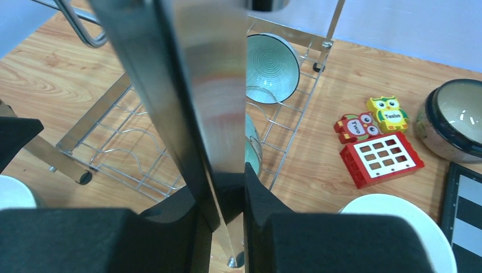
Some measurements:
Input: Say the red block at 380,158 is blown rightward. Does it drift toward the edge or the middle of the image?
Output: the edge
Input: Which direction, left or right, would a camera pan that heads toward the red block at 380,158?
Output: right
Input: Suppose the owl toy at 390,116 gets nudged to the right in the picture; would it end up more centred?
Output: no
